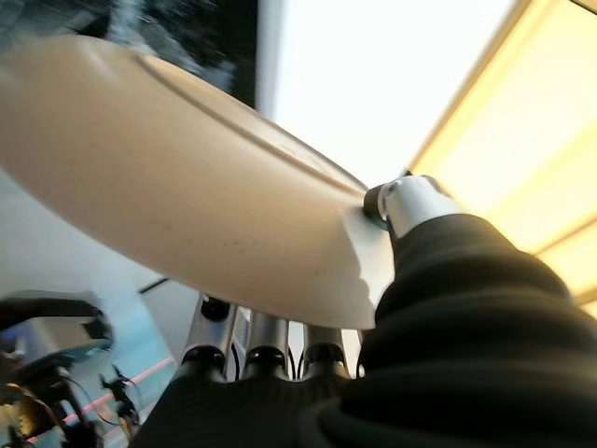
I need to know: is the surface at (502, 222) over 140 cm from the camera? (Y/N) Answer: N
